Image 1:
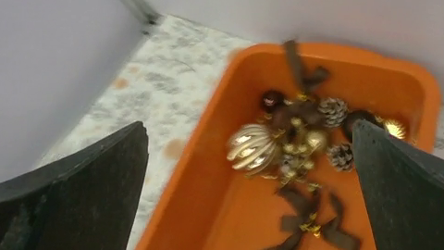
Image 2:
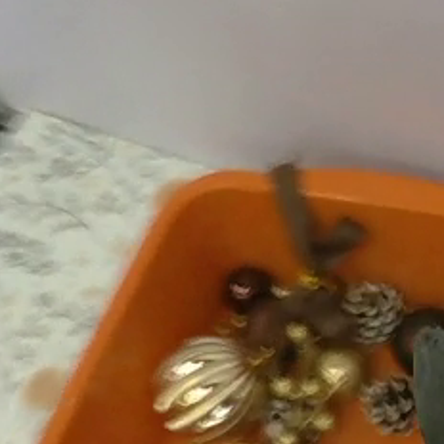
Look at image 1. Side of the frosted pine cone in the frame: right.
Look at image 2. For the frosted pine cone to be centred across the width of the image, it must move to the left.
